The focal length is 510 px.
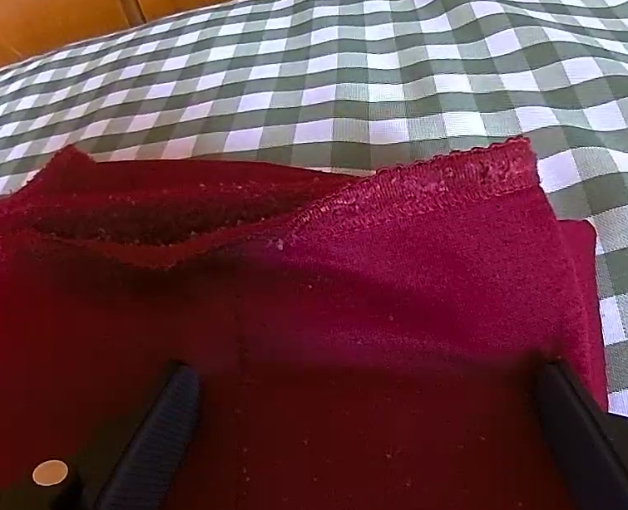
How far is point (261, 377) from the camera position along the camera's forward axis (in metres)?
0.119

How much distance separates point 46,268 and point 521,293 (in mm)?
137

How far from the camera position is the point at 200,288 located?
133 millimetres

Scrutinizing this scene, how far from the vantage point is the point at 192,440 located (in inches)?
4.37

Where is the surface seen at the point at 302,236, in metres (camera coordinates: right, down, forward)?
(-0.003, -0.005, 0.126)

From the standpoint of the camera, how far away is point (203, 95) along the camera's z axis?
24.3 centimetres

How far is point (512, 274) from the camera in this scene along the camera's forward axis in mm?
114

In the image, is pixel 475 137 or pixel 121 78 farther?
pixel 121 78

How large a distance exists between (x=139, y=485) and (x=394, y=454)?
0.053 metres

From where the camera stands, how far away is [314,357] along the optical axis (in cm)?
12.0

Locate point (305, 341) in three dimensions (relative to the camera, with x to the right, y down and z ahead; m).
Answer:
(-0.002, 0.021, 0.122)

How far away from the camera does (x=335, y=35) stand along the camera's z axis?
0.256m

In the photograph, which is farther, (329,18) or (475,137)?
(329,18)

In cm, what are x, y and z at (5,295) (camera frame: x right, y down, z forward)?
(-10.2, 1.4, 14.6)

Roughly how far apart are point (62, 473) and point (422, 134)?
165 millimetres

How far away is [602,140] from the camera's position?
16.4cm

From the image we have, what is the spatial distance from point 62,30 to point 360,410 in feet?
1.522

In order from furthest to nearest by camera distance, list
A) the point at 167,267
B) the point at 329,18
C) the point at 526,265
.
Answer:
1. the point at 329,18
2. the point at 167,267
3. the point at 526,265

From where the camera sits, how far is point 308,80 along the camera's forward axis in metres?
0.230

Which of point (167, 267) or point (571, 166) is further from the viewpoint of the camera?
point (571, 166)

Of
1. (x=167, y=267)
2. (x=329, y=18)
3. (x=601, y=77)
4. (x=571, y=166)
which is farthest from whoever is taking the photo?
(x=329, y=18)

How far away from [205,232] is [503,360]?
0.086 metres

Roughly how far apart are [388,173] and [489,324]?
0.044m
